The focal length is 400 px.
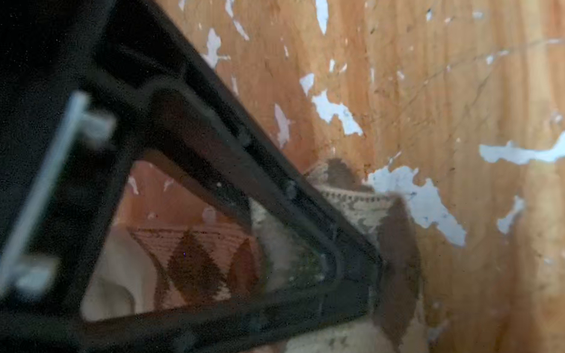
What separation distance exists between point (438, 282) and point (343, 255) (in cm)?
3.7

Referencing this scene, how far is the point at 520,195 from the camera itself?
0.093m

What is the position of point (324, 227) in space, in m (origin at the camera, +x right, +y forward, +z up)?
(0.010, 0.095, -0.011)

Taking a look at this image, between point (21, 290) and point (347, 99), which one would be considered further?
point (347, 99)

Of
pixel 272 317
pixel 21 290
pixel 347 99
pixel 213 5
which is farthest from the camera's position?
pixel 213 5

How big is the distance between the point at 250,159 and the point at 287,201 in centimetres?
1.2

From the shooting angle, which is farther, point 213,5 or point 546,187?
point 213,5

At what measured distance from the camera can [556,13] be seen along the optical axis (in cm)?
8.6

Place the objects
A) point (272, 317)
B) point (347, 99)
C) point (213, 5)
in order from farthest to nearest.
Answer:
point (213, 5) → point (347, 99) → point (272, 317)

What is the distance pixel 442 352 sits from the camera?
11.2 centimetres

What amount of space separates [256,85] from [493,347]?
118 millimetres

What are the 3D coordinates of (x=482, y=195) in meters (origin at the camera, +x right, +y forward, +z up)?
(0.054, 0.101, -0.005)

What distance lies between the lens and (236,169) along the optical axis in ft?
0.287

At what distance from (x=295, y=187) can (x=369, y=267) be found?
0.089 ft

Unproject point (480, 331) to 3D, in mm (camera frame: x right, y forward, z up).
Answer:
(56, 103, -41)

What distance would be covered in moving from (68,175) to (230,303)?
0.032 meters

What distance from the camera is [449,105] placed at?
106 mm

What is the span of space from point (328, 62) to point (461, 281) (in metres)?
0.078

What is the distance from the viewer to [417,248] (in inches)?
4.53

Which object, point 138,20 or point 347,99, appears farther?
point 347,99

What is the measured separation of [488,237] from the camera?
0.100 m

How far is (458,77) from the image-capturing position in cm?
10.4

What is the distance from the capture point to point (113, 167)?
0.244 feet
